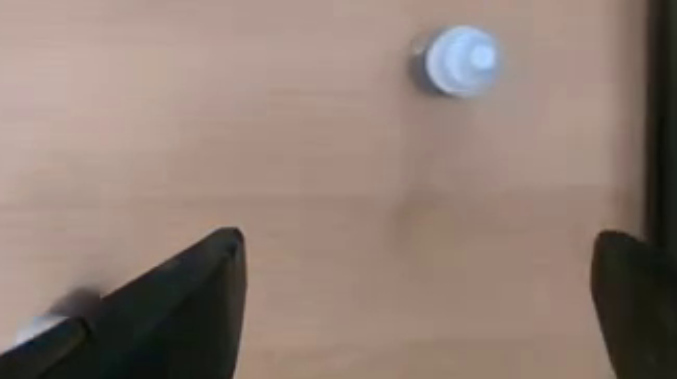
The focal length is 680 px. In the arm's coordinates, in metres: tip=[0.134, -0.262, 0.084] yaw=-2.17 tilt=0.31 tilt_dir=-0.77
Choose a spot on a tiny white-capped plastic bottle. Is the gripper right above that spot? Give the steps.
Tiny white-capped plastic bottle: pixel (459, 61)
Where the gripper would land: (384, 206)
Offset right in the picture ≈ 0.017 m
Offset up in the picture ≈ 0.041 m
Picture right, in the arm's axes = (cos(yaw), sin(yaw)) = (cos(-2.17), sin(-2.17)) = (-0.564, -0.826)
Picture up, in the arm's axes = (-sin(yaw), cos(yaw)) = (0.826, -0.564)
Move = offset right · picture right + offset up · picture up = 0.017 · (-0.564, -0.826) + 0.041 · (0.826, -0.564) = (0.024, -0.037) m
Target = tip + move = (0.134, -0.262) + (0.024, -0.037) = (0.158, -0.299) m
Length of the move = √(0.024² + (-0.037)²) = 0.044 m
Lined up (within 0.02 m)? 0.044 ≥ 0.02, so no
